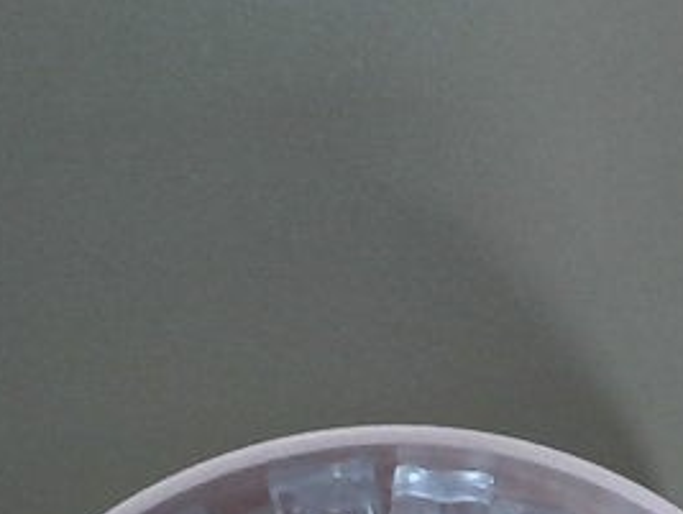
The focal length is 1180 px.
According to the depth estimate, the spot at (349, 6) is thirteen inches from the camera.
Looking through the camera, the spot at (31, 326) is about thirteen inches away.
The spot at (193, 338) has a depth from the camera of thirteen inches.
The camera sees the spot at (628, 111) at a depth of thirteen inches.
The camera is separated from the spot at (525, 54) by thirteen inches.
